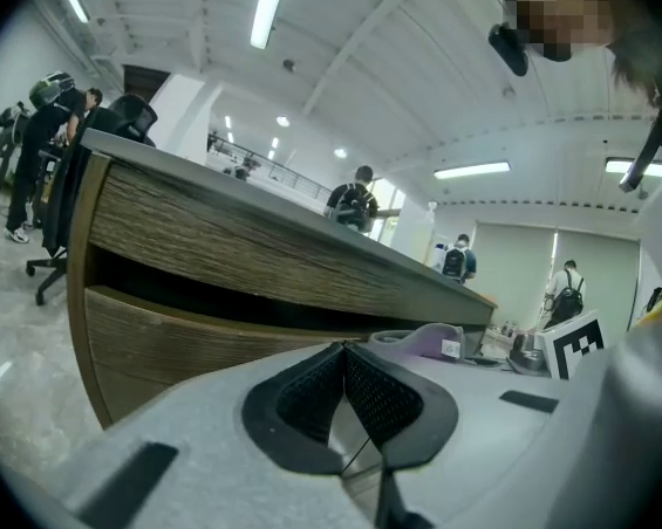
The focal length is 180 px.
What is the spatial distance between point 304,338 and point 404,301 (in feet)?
0.381

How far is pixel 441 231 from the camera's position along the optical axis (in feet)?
12.514

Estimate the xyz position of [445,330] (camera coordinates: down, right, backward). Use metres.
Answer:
(0.071, 0.119, -0.160)

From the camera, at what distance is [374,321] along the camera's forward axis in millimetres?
179

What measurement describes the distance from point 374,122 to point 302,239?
3061 millimetres

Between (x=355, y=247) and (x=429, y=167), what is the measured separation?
366.5cm

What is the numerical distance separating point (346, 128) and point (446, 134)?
1.632 m

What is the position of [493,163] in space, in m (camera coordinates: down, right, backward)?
(-1.287, 2.103, -1.562)

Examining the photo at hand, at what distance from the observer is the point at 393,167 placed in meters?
2.981

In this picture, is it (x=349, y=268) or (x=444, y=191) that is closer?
(x=349, y=268)

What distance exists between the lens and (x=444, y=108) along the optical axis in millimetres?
1450

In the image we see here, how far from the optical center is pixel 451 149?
199.1cm

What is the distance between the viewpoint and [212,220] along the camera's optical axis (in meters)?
0.093

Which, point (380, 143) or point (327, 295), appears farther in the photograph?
point (380, 143)

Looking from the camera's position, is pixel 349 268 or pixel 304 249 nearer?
pixel 304 249

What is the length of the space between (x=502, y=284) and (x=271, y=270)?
4.179 metres

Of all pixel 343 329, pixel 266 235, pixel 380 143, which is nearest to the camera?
pixel 266 235

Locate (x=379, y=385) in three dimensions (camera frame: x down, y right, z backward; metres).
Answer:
(0.058, 0.022, -0.074)

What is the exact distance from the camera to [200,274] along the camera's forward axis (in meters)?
0.096

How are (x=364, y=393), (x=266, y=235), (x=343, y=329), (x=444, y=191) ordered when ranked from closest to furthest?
(x=364, y=393)
(x=266, y=235)
(x=343, y=329)
(x=444, y=191)

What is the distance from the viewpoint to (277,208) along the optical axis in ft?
0.342

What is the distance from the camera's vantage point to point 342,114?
222.6cm
